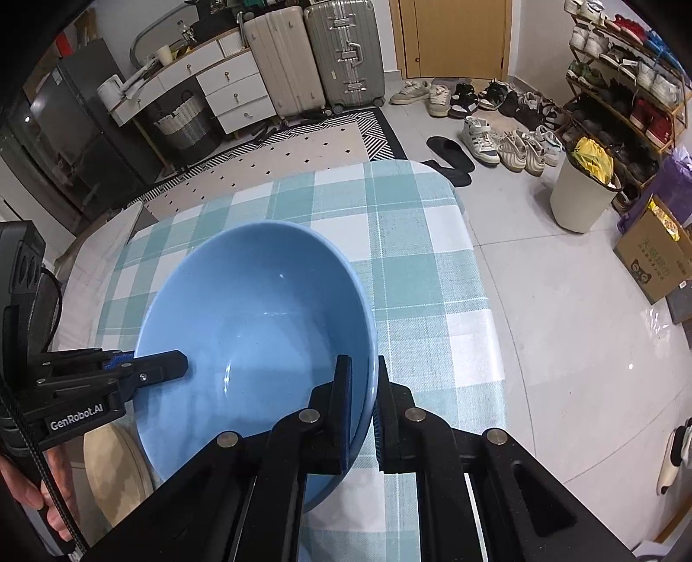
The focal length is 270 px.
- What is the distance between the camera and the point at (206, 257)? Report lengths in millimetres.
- approximately 157 mm
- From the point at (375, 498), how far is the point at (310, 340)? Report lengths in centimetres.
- approximately 16.8 cm
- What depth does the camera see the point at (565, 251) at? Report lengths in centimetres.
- approximately 73.3 cm
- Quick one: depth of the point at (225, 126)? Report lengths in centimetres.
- approximately 120.4 cm
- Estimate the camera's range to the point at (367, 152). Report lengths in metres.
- approximately 1.058 m
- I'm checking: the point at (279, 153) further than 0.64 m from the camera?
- yep
